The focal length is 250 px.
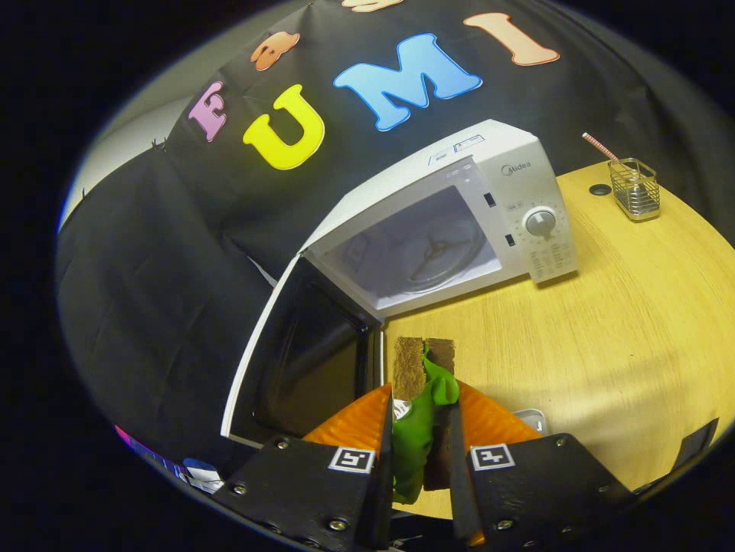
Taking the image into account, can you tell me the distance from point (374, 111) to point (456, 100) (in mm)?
228

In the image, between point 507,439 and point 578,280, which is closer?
point 507,439

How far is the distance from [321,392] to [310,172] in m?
0.74

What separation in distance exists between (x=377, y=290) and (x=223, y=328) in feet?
2.38

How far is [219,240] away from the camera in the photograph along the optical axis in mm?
957

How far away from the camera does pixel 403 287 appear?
47.4 cm

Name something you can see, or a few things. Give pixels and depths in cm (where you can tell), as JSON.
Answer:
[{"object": "green toy vegetable", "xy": [419, 429], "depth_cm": 8.8}, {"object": "white microwave", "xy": [462, 215]}, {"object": "wooden table", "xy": [652, 322]}, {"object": "wire basket", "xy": [634, 188]}]

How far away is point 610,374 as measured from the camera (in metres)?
0.16

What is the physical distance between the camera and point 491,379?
27.4cm

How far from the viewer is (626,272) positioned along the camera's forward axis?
21.3 cm

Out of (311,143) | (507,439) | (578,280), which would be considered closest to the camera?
(507,439)

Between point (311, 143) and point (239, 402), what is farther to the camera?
point (311, 143)

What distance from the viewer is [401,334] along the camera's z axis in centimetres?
46.0

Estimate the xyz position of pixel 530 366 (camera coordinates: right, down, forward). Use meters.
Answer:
(0.198, 0.132, 0.247)

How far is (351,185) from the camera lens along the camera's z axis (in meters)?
0.76

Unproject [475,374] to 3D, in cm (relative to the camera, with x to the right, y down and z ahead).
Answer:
(14.3, 15.7, 29.6)

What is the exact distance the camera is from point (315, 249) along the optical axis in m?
0.39

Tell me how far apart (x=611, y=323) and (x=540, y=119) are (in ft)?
2.01
